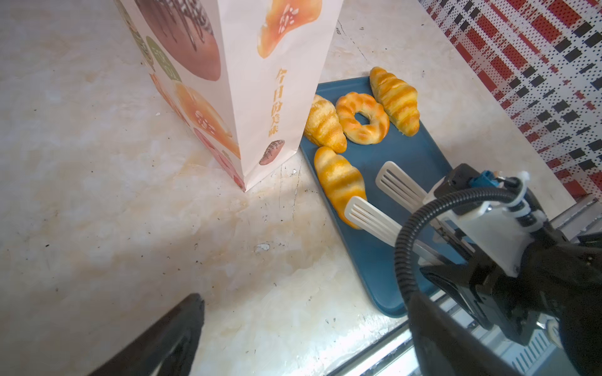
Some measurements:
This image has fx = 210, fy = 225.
(1) how far away is the white slotted blades at column 396, row 179 from the camera in this shot
In cm, please. Tell me briefly.
Solution: Roughly 30.9 cm from the viewpoint.
(2) left or right of the jaws: the white slotted blades at column 396, row 179
Tell me briefly.
Solution: Right for the white slotted blades at column 396, row 179.
